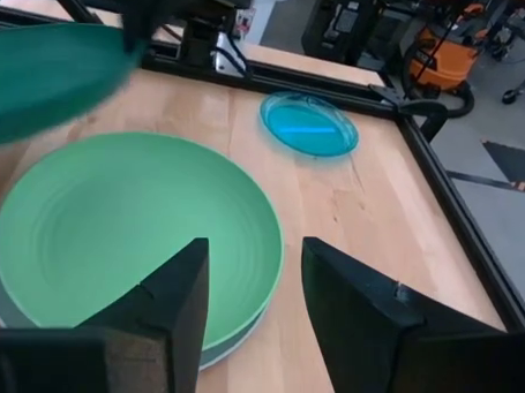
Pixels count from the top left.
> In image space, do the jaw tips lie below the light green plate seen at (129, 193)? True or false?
True.
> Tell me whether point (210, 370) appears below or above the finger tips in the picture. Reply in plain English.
In the picture, point (210, 370) is below the finger tips.
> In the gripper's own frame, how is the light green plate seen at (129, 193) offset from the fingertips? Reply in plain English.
In the gripper's own frame, the offset from the fingertips to the light green plate seen at (129, 193) is 4.1 inches to the left, 3.4 inches down and 10.7 inches forward.
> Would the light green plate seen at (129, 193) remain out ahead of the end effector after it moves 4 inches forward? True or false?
true
